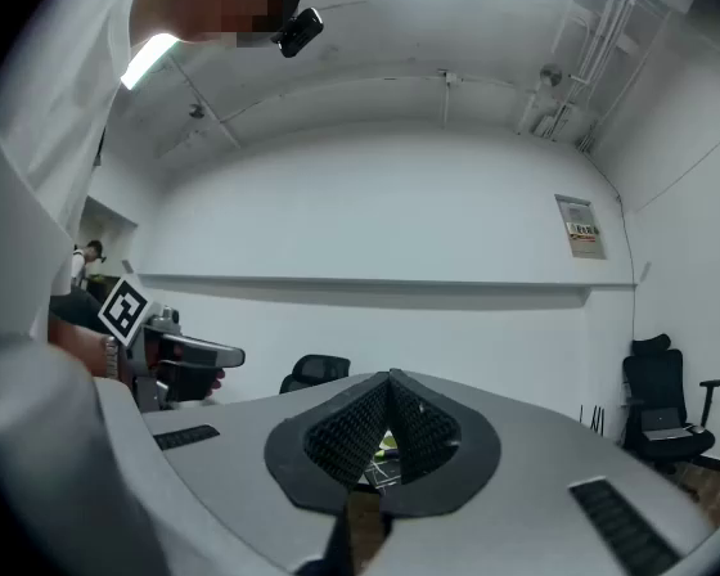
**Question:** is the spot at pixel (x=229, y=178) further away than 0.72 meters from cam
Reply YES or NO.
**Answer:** YES.

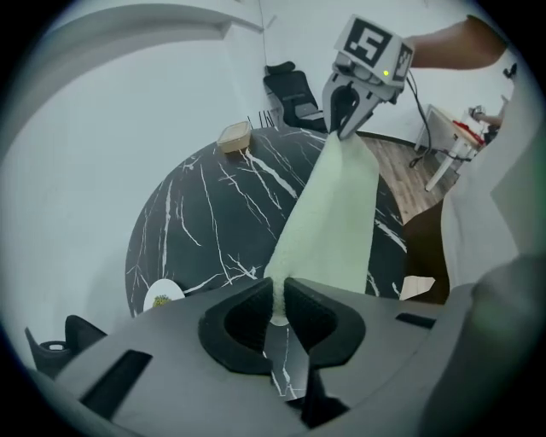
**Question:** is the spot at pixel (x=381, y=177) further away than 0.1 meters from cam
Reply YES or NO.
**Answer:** YES.

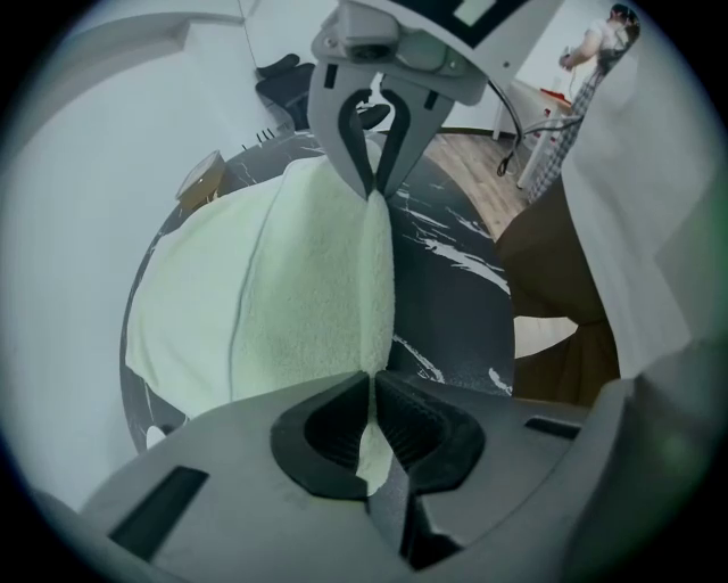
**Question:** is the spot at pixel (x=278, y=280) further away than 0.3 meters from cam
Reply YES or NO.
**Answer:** NO.

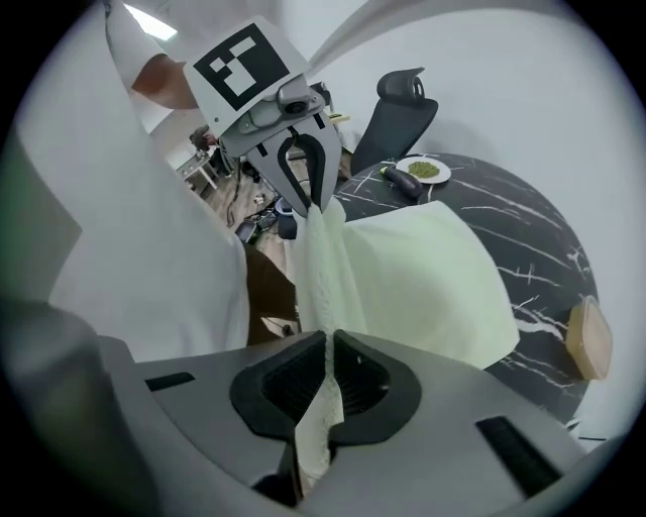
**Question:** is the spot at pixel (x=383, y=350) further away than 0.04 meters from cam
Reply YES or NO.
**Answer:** YES.

